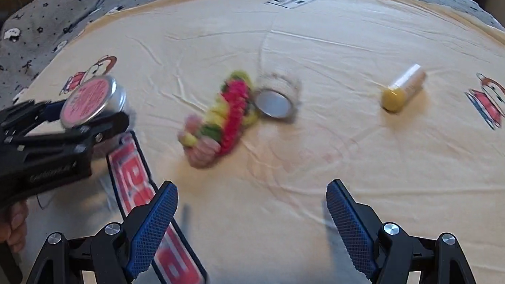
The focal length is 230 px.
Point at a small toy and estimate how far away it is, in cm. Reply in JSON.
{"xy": [210, 137], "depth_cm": 14.7}
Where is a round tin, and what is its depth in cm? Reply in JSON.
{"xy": [99, 97], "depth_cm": 15.5}
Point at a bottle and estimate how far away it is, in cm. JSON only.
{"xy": [397, 94], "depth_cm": 15.5}
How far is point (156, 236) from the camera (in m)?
0.086
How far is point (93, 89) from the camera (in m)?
0.163
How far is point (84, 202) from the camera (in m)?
0.140
